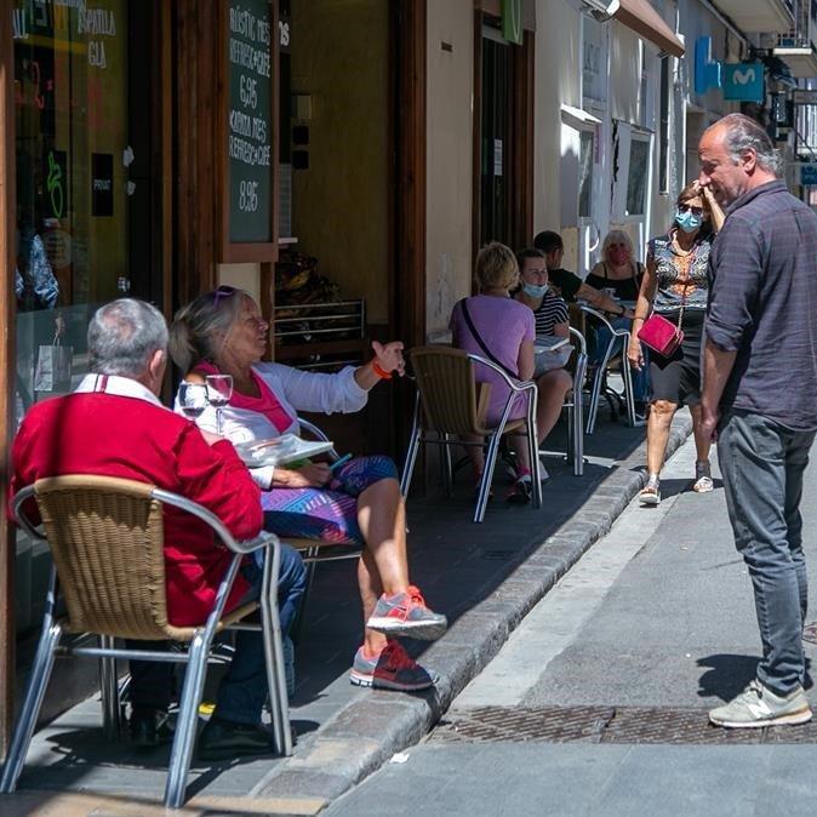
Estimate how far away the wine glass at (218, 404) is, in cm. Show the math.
Edges: (219, 374), (219, 435)
True span ~ 20.1 cm
Apparent span = 435 - 374 = 61 px
Focal length ~ 1880 px
Depth = focal length * true span / apparent span = 1880 * 20.1 / 61 = 619.5 cm
